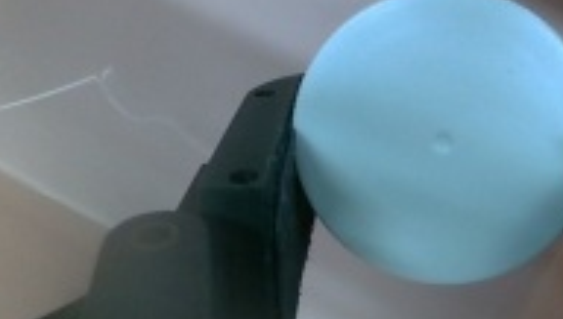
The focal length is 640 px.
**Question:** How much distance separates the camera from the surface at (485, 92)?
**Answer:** 0.078 m

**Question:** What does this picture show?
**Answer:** A close-up of a round, light blue object next to a dark gripper part, with a plain pale surface behind them.

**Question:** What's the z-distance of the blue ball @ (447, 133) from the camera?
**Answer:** 0.079 m

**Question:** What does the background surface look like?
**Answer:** Mostly plain and greyish white, with tan areas.

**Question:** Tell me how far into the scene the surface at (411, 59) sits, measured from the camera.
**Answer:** 0.079 m

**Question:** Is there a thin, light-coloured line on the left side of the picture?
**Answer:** Yes, there is.

